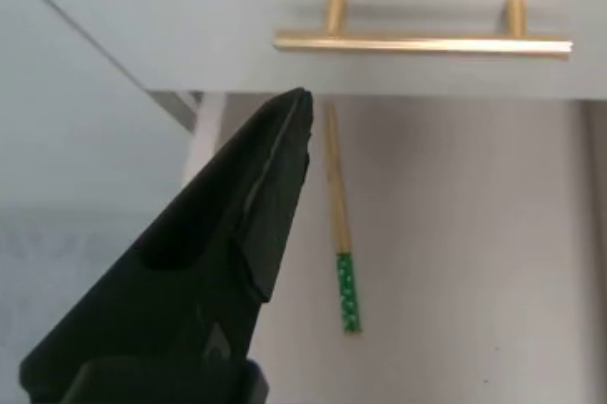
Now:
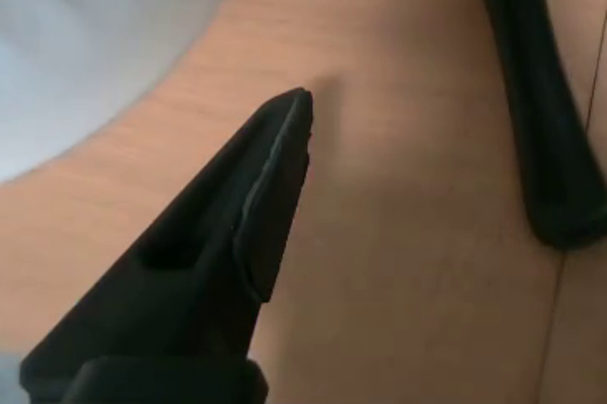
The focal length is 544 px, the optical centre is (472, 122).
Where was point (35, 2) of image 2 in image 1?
out of view
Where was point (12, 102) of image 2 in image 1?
out of view
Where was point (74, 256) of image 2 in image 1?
out of view
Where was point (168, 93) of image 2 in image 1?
out of view
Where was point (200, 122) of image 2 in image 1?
out of view
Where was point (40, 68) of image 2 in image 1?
out of view
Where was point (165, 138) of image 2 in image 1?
out of view
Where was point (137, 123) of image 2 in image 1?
out of view
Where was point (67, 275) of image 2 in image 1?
out of view
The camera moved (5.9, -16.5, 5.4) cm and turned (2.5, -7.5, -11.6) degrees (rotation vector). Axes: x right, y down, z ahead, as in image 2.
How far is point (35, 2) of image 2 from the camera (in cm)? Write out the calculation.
Match in image 1: out of view, so can't triangulate
Depth by eye ≈ 12.7 cm
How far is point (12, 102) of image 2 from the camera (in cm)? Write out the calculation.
Match in image 1: out of view, so can't triangulate
Depth by eye ≈ 13.8 cm
